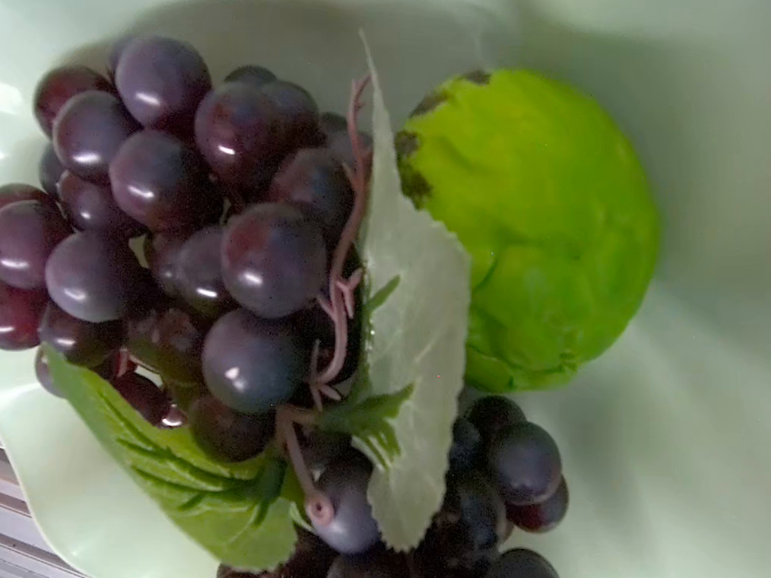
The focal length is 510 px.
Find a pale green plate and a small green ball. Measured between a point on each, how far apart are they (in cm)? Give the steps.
Pale green plate: pixel (743, 11), depth: about 8.7 cm
Small green ball: pixel (519, 163), depth: about 8.8 cm
Difference in the image plane: about 4.5 cm
Depth difference = 8.8 - 8.7 = 0.1 cm
Straight-line distance = sqrt(difference in the image plane^2 + depth difference^2) = sqrt(4.5^2 + 0.1^2) = 4.5 cm
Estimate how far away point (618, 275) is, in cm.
9.6
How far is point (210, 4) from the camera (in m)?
0.123
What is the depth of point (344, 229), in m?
0.086
